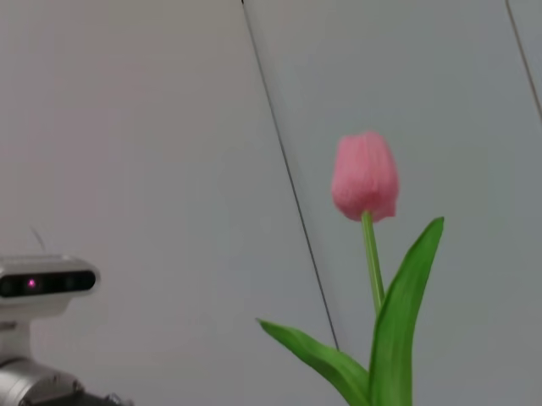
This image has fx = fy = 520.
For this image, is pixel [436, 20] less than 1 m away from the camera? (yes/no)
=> yes
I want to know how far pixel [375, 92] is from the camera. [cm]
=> about 58 cm
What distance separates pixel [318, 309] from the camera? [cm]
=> about 71 cm
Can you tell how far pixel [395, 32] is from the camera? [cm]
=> about 55 cm
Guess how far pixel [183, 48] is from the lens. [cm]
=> about 68 cm
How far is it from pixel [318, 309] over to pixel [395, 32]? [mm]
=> about 366 mm
